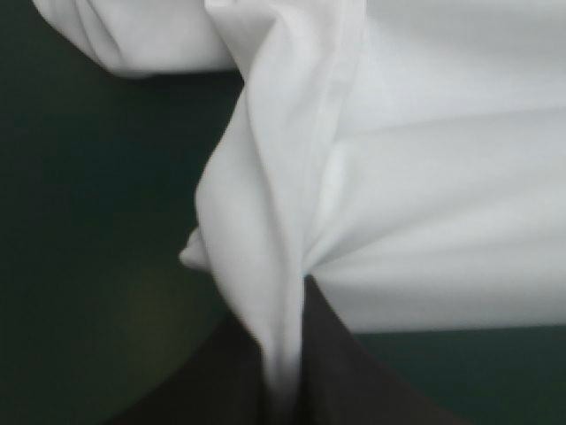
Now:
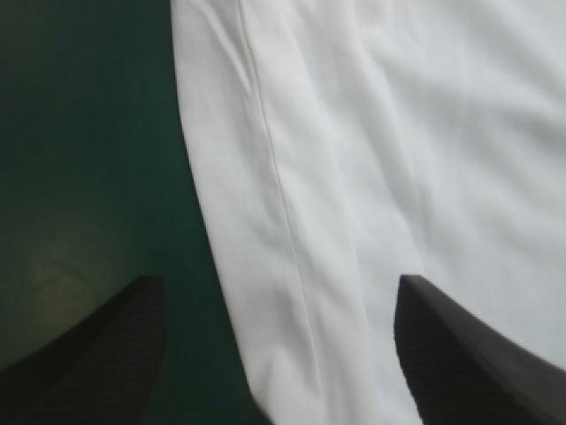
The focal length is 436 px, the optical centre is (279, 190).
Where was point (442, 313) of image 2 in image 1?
on the gripper
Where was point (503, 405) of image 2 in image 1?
on the gripper
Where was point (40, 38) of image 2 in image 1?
out of view
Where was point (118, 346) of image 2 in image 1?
on the gripper
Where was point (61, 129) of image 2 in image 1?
out of view
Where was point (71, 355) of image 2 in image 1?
on the gripper
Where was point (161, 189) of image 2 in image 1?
out of view
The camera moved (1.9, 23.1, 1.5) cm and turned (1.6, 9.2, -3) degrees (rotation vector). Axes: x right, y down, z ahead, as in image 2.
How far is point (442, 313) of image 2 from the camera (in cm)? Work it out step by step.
Match in image 1: it moves with the camera, so can't triangulate
Estimated depth: about 9.4 cm
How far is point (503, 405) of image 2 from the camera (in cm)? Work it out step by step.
Match in image 1: it moves with the camera, so can't triangulate
Estimated depth: about 6.7 cm
